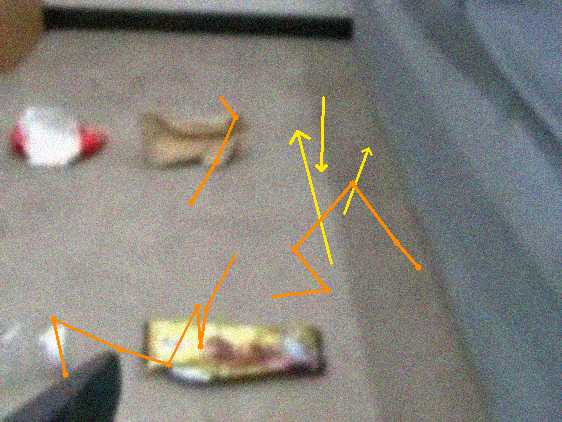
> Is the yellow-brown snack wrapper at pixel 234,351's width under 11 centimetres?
yes
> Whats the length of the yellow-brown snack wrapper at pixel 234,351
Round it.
20 centimetres
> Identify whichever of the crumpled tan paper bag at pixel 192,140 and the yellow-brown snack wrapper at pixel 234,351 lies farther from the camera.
the crumpled tan paper bag
